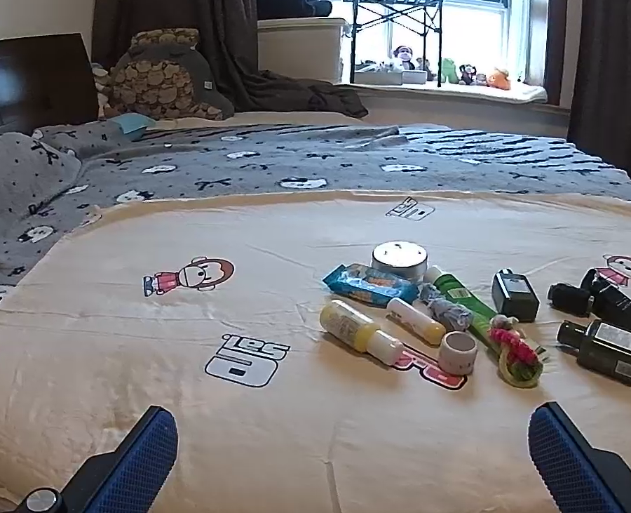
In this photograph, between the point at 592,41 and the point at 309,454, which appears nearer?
the point at 309,454

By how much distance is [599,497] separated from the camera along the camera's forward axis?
0.063 m

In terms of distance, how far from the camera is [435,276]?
0.462 metres

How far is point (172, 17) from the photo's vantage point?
1.634 meters

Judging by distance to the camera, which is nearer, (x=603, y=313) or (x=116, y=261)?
(x=603, y=313)

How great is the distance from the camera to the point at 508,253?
552 millimetres

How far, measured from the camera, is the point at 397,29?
2236 mm

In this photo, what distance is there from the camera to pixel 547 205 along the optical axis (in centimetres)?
72.3

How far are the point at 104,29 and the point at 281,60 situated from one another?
0.857 meters

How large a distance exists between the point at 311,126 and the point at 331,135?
10.29 inches

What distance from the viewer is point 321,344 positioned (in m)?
0.395

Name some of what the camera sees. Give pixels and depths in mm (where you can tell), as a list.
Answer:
- green tube [465,302]
- yellow bottle [360,330]: 376 mm
- pink-green knot [519,356]: 333 mm
- cream blanket [286,467]: 274 mm
- dark green bottle [612,353]: 313 mm
- round tin [399,258]: 494 mm

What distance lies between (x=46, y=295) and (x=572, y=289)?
0.657 metres

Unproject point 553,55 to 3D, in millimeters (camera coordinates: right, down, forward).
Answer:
(1039, -931, 1584)

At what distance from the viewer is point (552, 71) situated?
63.59 inches

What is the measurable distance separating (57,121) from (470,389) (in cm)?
164.5

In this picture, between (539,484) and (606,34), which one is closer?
(539,484)

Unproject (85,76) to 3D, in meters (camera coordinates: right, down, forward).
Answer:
(-0.982, -0.764, 1.528)
